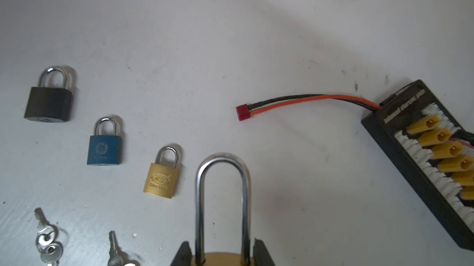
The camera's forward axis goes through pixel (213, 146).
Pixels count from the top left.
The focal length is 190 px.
(1) Estimate the camera-relative 3D coordinates of the key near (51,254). Units: centimetres. Axes: x right, y down, z forward.
Solution: [-13.9, 8.4, 15.2]
(2) With the camera at the origin and axes x right, y down, z forward, what are the coordinates of the brass padlock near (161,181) in centimetres?
Solution: [-5.2, 2.9, 15.9]
